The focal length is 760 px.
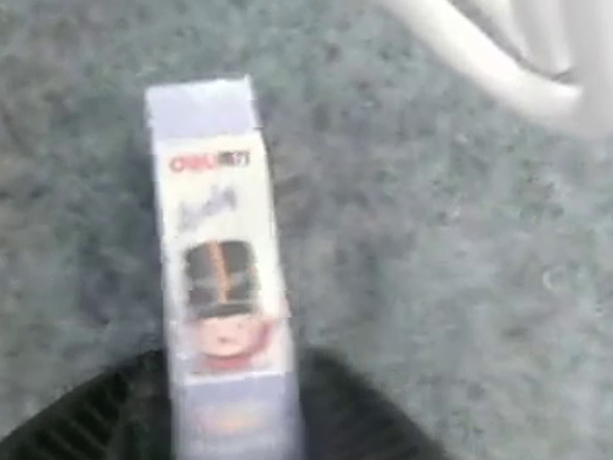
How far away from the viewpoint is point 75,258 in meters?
0.131

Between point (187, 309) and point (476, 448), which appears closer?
point (187, 309)

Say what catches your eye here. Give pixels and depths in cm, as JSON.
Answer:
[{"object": "small printed box", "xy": [214, 260], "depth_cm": 11.5}]

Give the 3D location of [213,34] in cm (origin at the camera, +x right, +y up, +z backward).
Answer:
(-1.7, 3.6, -14.0)

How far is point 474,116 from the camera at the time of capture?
15.2 cm

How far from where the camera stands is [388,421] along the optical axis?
11.1 centimetres

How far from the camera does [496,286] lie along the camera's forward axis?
0.496 ft

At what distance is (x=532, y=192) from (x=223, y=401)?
77 millimetres

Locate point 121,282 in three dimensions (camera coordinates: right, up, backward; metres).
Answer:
(-0.033, -0.009, -0.133)

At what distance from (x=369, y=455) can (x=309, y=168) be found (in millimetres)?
58

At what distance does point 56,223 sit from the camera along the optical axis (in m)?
0.131

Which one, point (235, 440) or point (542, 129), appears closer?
point (235, 440)

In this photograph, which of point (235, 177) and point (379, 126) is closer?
point (235, 177)

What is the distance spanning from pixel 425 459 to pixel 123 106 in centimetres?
7.8

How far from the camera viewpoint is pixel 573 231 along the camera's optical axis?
15.6 cm

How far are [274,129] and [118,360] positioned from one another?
50 millimetres

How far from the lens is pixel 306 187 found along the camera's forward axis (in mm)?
143

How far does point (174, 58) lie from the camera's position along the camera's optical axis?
0.451ft
